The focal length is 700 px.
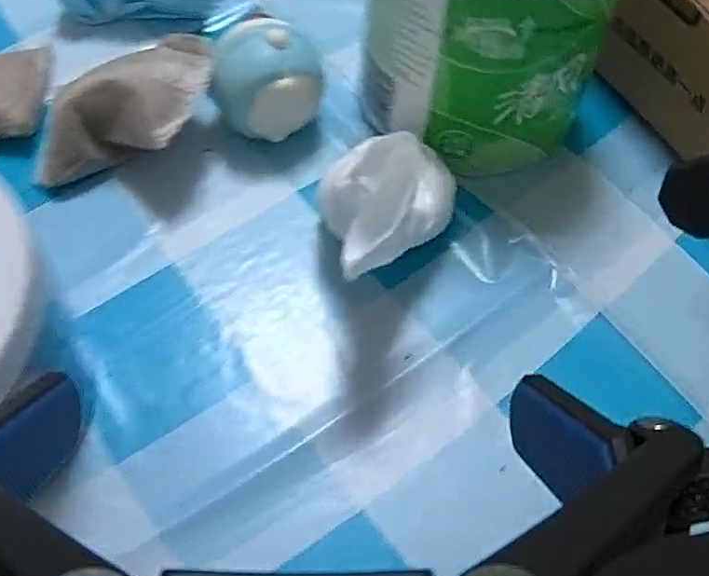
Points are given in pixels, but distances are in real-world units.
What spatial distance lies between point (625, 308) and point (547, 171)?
67 mm

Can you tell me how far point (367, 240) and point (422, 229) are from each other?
0.033 metres

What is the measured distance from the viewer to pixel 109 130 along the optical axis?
0.818 feet

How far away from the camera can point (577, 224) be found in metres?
0.263

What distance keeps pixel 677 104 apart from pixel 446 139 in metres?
0.107

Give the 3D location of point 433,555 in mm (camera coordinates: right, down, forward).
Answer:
(25, 81, 197)

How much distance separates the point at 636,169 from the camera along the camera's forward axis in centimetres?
28.1

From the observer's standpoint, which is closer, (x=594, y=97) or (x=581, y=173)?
(x=581, y=173)

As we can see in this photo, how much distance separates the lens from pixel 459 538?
200 mm

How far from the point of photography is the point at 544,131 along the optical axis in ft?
0.846

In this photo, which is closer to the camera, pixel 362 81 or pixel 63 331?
pixel 63 331

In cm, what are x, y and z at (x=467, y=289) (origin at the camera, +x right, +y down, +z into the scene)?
(4.0, 0.1, 24.5)

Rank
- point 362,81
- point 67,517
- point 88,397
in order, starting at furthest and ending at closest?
point 362,81 > point 88,397 > point 67,517

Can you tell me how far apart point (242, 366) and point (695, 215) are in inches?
5.83

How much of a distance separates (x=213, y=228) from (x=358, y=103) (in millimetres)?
87

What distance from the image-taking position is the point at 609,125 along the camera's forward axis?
29.3 centimetres

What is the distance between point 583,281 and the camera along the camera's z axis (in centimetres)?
24.9

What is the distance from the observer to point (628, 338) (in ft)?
0.780

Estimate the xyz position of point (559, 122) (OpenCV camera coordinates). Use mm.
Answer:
(82, -63, 261)

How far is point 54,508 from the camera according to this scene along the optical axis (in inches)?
7.66

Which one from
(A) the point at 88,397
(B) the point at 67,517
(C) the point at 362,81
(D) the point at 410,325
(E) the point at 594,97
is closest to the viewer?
(B) the point at 67,517

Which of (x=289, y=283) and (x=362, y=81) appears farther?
(x=362, y=81)

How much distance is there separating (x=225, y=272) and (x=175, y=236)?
1.00 inches
